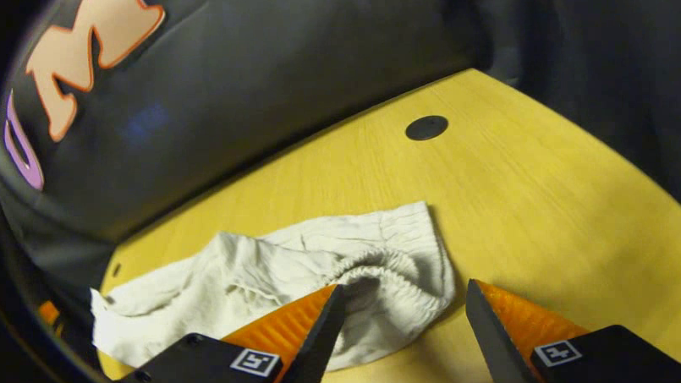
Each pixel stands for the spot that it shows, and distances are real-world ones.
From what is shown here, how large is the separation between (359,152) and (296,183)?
100mm

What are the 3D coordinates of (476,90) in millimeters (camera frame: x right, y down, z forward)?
(195, -170, 339)

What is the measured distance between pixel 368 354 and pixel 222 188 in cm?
44.0

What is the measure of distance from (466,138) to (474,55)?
9.09 inches

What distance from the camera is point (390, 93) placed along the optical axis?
416mm

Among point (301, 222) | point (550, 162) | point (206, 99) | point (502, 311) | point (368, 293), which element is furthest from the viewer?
point (206, 99)

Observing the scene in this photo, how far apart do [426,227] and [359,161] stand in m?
0.16

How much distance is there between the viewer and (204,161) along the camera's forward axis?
18.02 inches

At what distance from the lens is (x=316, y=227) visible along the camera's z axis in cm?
27.7

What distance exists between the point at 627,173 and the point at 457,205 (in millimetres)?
174

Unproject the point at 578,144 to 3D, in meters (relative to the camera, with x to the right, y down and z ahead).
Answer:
(0.234, -0.051, 0.191)

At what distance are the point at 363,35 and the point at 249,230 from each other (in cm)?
34.7

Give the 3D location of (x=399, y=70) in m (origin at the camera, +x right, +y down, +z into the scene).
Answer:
(0.086, -0.216, 0.382)

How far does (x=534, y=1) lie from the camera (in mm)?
270

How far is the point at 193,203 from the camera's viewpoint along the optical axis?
1.730ft

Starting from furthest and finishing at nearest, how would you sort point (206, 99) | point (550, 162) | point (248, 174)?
point (248, 174) > point (206, 99) > point (550, 162)

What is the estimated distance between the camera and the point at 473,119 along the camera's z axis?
298mm

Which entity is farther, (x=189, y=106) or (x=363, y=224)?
(x=189, y=106)

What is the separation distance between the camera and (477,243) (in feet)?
0.63

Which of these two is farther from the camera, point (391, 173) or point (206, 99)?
point (206, 99)

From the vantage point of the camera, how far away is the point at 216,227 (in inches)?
16.04

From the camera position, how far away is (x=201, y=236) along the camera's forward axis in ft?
1.36

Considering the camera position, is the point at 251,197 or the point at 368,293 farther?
the point at 251,197
